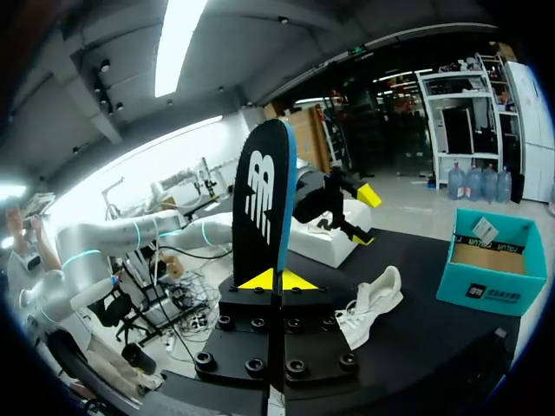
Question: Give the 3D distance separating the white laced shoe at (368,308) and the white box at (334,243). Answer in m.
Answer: 0.29 m.

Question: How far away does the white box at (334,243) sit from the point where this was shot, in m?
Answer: 0.62 m.

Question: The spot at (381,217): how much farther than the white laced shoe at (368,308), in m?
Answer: 1.82 m.

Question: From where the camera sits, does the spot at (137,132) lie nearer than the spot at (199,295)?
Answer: No.

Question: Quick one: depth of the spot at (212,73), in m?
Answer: 3.13 m.

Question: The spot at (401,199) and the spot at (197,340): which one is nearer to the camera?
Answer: The spot at (197,340).

